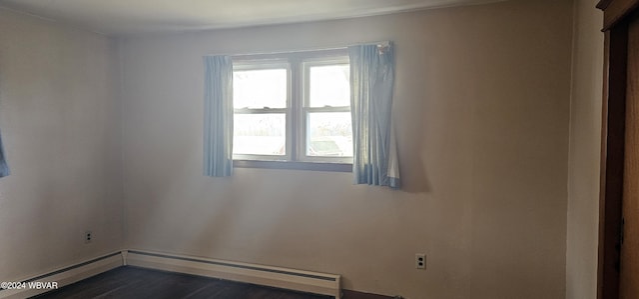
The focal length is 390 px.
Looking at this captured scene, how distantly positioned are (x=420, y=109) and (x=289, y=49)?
4.03 ft

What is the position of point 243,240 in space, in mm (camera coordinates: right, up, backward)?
(-697, -829, -3557)

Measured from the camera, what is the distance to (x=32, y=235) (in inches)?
127

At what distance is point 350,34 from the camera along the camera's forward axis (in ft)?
10.3

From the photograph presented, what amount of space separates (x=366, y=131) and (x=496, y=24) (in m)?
1.19

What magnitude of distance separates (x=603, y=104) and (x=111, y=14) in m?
3.41

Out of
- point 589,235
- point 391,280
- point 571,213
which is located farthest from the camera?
point 391,280

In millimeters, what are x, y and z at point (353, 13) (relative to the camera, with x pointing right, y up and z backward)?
(268, 1055, -3029)

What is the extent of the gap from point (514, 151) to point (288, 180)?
179cm

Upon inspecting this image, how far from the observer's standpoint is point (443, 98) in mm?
2902

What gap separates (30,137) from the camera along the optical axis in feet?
10.5

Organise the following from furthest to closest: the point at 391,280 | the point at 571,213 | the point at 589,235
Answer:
the point at 391,280
the point at 571,213
the point at 589,235

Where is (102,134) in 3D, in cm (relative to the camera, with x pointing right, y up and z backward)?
(-212, 15, -381)

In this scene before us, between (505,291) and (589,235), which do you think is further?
(505,291)

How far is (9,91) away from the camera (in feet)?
9.93

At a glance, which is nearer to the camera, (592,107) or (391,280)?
(592,107)

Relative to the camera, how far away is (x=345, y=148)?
325 cm

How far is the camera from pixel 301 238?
3.37 metres

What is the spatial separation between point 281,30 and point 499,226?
7.67ft

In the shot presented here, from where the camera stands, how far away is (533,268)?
8.98ft

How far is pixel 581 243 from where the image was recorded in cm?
226

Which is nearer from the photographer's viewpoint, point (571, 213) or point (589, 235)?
point (589, 235)

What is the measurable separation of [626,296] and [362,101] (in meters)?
1.96
